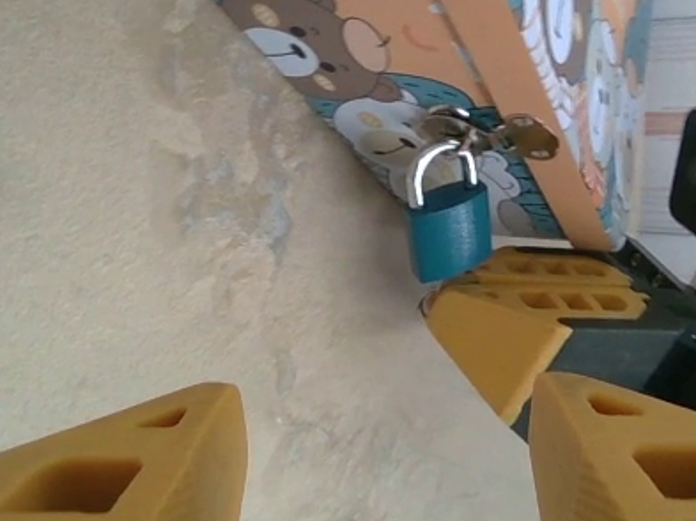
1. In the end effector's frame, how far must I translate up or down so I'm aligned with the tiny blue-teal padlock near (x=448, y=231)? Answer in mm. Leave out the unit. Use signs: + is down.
32
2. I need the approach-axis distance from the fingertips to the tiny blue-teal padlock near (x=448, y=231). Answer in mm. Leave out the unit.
99
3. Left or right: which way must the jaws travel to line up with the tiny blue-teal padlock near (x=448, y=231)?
right
